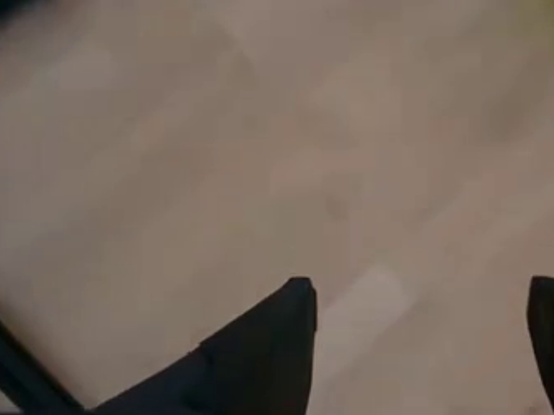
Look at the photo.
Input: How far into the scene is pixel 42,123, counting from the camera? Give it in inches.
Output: I'd say 16.0 inches.
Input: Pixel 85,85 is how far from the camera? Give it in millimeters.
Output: 404 millimeters from the camera.
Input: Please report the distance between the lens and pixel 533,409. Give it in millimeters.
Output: About 403 millimeters.
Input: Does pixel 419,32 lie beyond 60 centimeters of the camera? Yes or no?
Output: No
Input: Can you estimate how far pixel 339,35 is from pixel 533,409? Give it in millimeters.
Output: Somewhere around 334 millimeters.
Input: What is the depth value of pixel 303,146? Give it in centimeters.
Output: Looks like 40.4 centimeters.
